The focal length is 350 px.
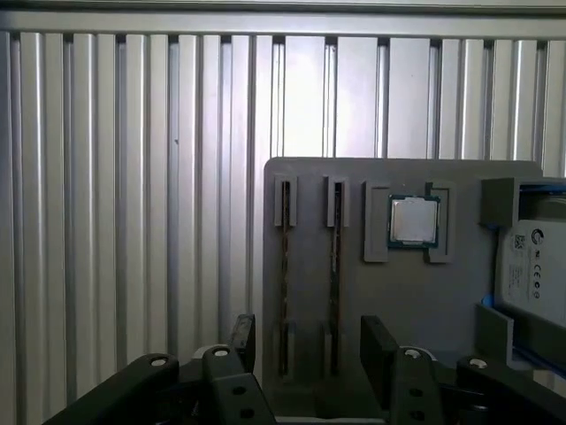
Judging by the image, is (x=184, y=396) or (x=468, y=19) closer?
(x=184, y=396)

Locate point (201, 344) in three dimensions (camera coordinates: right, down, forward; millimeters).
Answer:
(-63, 98, 266)

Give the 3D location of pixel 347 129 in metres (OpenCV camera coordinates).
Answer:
(0.047, -0.064, 0.259)

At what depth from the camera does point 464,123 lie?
25.8cm

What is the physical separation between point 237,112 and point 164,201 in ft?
0.283

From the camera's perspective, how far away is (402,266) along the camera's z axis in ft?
0.844

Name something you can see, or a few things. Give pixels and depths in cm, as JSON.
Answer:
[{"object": "square silver chip", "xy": [413, 221], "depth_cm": 24.4}, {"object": "ribbed metal table", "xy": [133, 176], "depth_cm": 26.2}]

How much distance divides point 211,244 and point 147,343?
0.302 feet

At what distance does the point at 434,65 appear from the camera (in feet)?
0.854

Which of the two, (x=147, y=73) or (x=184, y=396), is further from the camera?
(x=147, y=73)

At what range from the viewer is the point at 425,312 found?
0.259 m

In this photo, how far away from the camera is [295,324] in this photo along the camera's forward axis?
260 mm

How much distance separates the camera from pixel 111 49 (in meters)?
0.259

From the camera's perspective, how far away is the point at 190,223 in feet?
0.862

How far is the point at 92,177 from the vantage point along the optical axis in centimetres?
26.2

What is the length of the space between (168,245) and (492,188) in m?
0.237

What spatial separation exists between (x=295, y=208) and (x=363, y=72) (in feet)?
0.372
